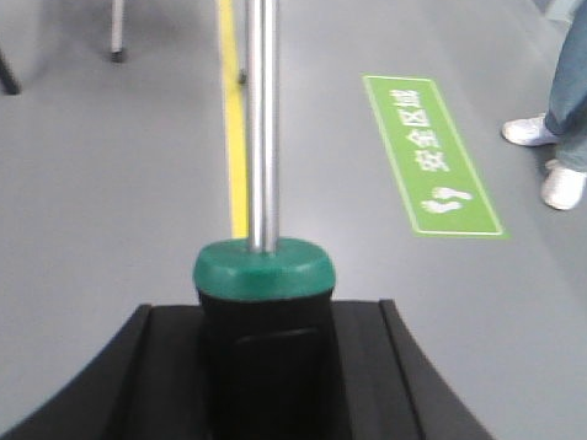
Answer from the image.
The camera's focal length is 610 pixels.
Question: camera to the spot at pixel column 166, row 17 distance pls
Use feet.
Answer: 7 feet

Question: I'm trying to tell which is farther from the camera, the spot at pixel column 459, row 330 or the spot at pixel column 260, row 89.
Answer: the spot at pixel column 459, row 330

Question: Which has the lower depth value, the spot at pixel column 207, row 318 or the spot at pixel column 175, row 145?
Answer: the spot at pixel column 207, row 318

